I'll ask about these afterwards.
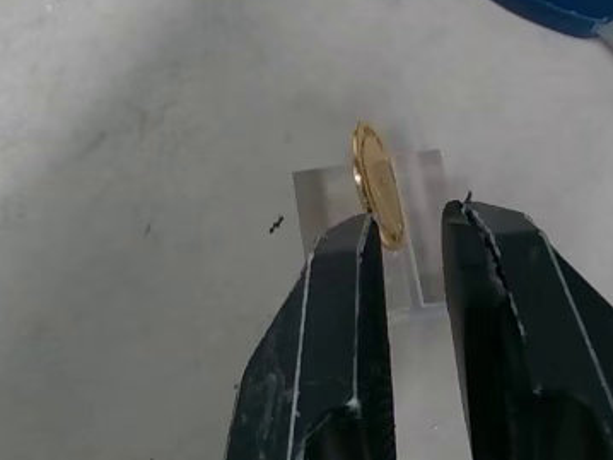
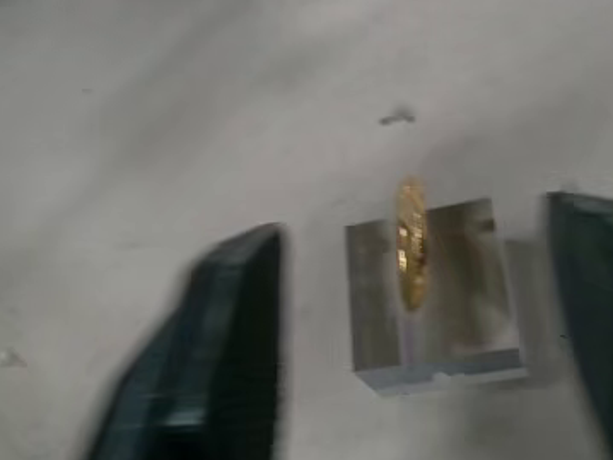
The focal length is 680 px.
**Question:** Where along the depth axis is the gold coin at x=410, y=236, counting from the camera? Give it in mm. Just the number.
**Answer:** 122

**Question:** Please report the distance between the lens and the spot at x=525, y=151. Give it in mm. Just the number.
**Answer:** 147

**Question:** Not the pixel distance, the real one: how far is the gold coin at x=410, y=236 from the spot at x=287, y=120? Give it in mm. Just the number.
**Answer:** 64

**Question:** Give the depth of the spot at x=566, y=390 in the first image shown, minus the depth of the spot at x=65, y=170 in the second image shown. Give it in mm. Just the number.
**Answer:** -129

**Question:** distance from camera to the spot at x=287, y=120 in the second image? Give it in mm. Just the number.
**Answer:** 173

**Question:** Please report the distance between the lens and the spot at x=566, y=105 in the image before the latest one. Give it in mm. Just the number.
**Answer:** 157

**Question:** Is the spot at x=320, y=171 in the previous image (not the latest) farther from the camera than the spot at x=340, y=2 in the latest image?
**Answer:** no

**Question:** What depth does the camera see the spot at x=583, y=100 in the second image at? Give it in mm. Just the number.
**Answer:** 148

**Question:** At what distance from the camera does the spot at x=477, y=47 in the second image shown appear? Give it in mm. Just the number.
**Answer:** 165

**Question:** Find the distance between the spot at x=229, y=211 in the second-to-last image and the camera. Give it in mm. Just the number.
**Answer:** 148

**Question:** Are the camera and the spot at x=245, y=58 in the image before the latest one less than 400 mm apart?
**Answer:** yes

